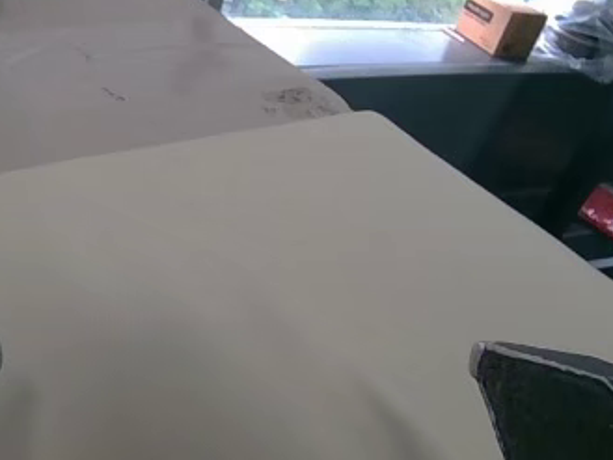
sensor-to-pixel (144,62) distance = 10.6 inches
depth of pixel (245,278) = 6.8 inches
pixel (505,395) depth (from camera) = 3.9 inches
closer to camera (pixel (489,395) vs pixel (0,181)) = pixel (489,395)
